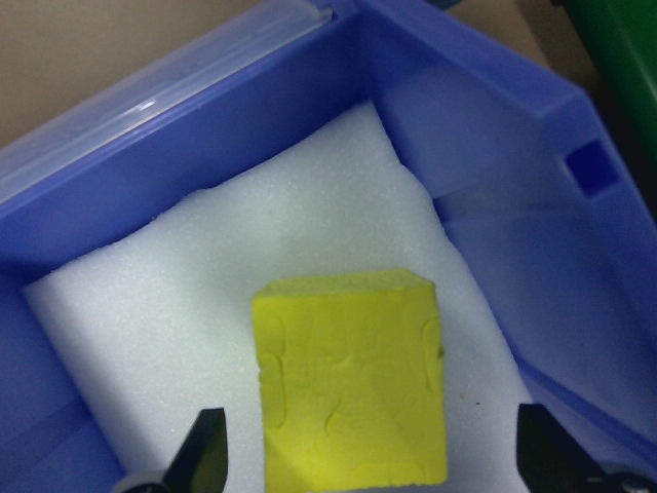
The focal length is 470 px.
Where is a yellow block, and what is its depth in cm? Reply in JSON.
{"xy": [350, 358], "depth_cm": 14.6}
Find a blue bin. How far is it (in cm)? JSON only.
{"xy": [509, 149], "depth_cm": 11.8}
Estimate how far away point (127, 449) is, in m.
0.208
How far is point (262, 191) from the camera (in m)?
0.209
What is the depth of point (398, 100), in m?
0.177
